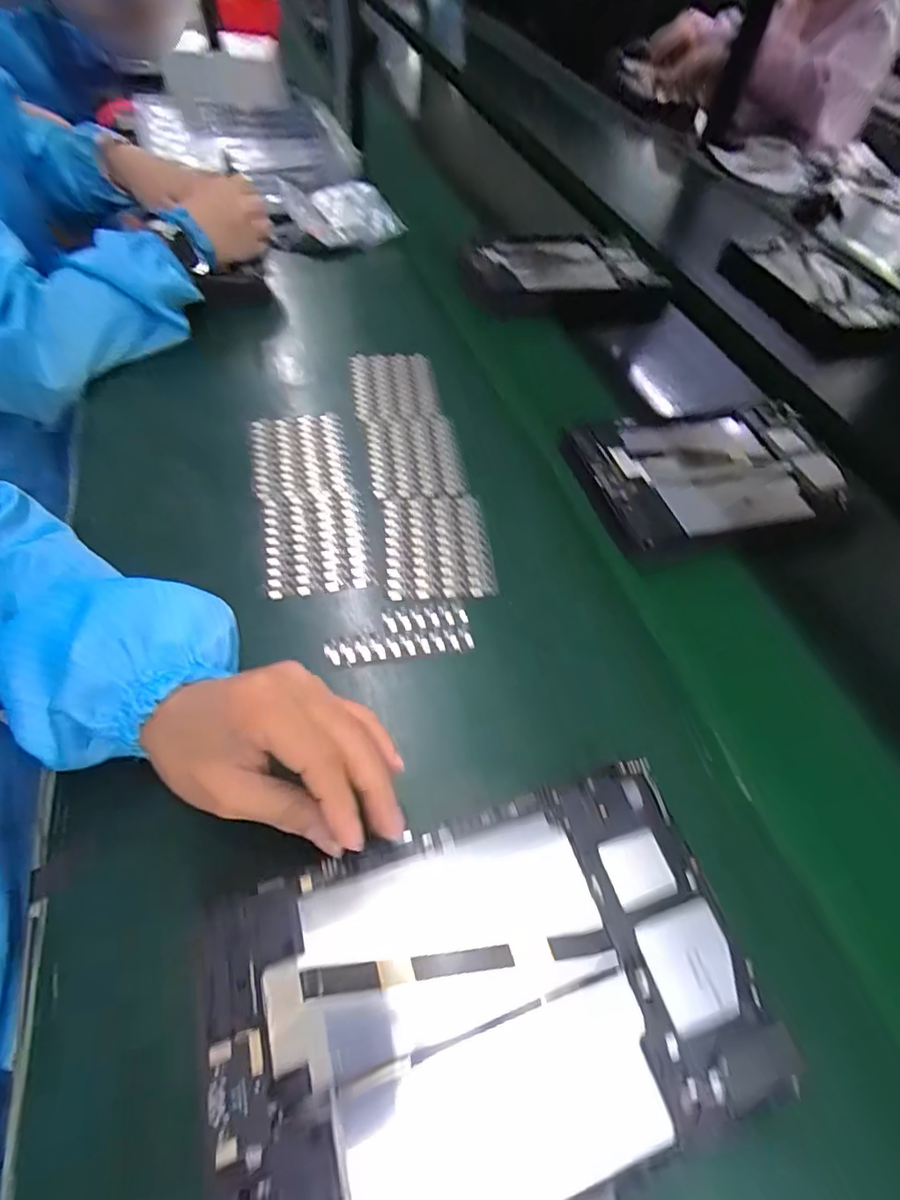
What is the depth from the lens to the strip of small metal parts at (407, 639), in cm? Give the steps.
Edges: (324, 644), (469, 625)
Real span across the view ~ 10.3 cm
Span in pixels = sqrt((469 - 324)**2 + (644 - 625)**2) = 146 px
Focal length ~ 560 px
Depth = focal length * real span / span in pixels = 560 * 10.3 / 146 = 39.5 cm
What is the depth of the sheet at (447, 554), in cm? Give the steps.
Edges: (384, 549), (491, 549)
Real span across the view ~ 8.4 cm
Span in pixels = 491 - 384 = 107 px
Depth = focal length * real span / span in pixels = 560 * 8.4 / 107 = 44.0 cm
